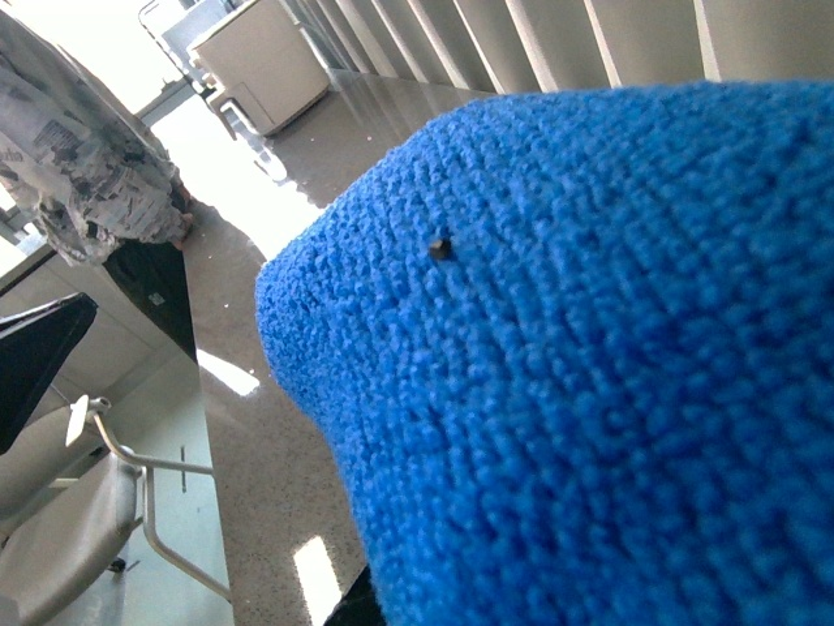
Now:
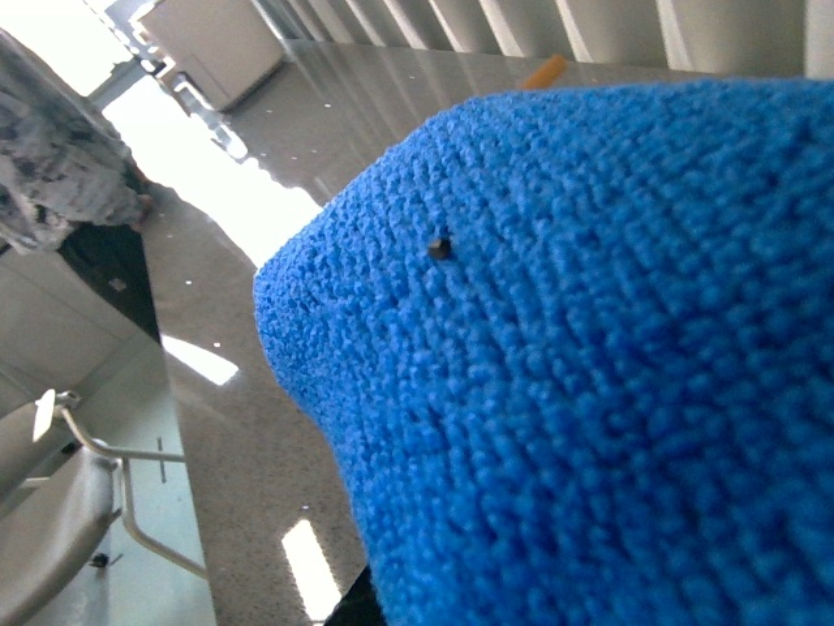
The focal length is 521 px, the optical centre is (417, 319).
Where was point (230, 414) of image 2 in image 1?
[261, 441]
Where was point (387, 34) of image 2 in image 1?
[431, 71]
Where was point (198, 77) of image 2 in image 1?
[246, 103]
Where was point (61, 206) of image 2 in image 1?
[111, 224]
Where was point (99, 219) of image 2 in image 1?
[145, 237]
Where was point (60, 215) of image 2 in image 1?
[109, 232]
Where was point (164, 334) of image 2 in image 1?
[199, 349]
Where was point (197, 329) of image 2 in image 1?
[231, 348]
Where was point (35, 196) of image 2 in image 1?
[88, 213]
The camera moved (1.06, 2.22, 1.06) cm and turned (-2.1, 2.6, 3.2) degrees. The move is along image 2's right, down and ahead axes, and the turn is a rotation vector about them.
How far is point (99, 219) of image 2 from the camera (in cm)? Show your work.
Match in image 1: (145, 237)
Lens distortion: small
With the camera's turn undone = (145, 237) rotated by (2.1, -2.6, -3.2) degrees = (108, 231)
Disparity in y = 231 - 219 = 12 px
Pixels from centre = 231 - 319 = -88 px
Depth = (focal length · move down - pixels from centre · move ahead) / disparity = (521 · 2.22 - (-88) · 1.06) / 12 = (1156.62 - (-93.28)) / 12 = 1249.9 / 12 = 104.2 cm
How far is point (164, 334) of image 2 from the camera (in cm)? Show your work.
Match in image 1: (199, 349)
Lens distortion: small
With the camera's turn undone = (199, 349) rotated by (2.1, -2.6, -3.2) degrees = (173, 343)
Disparity in x = 173 - 164 = 9 px, too small to triangulate
Depth ≈ 77.8 cm
